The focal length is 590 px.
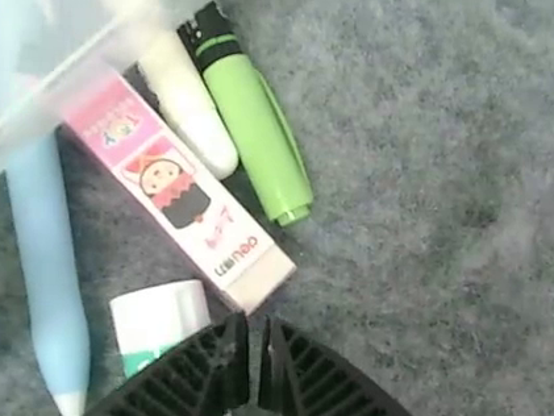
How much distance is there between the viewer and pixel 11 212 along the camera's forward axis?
0.441 ft

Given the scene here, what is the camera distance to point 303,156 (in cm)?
14.9

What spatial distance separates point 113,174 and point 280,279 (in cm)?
4.1

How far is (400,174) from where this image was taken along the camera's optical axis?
0.501 feet

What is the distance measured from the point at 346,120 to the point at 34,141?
74mm

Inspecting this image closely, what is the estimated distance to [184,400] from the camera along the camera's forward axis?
10.3 cm

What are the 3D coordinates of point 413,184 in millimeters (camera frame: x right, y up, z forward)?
(35, 6, 153)

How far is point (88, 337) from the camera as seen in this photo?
0.425ft

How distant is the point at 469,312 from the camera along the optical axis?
0.148 meters

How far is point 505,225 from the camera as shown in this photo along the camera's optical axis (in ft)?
0.507

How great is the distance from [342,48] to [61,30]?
6.8 centimetres

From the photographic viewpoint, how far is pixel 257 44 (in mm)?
153

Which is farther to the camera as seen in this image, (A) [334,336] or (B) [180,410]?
(A) [334,336]

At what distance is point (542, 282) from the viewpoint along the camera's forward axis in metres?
0.153

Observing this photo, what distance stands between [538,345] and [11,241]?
0.428ft

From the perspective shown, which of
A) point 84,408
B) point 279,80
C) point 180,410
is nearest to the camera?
point 180,410

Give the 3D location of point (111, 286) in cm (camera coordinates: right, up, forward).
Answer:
(-3.8, -1.8, 13.5)

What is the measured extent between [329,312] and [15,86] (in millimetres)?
88

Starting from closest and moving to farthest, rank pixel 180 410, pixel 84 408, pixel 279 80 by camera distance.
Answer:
1. pixel 180 410
2. pixel 84 408
3. pixel 279 80

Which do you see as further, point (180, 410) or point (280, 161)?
point (280, 161)

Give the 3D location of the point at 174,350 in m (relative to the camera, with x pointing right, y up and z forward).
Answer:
(-0.020, -0.027, 0.113)

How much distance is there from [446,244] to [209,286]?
62 millimetres
